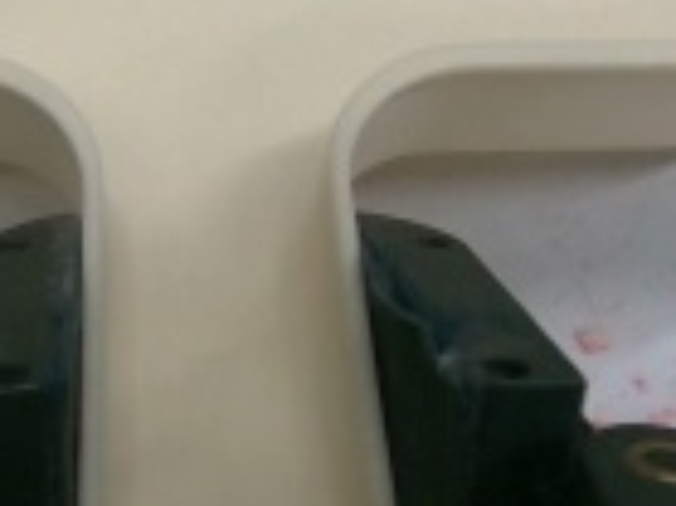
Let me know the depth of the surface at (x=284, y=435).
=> About 0.102 metres
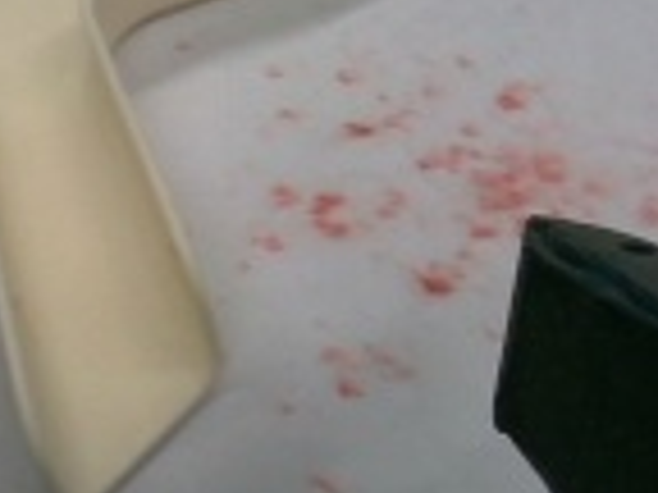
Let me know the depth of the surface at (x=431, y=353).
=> About 0.147 metres
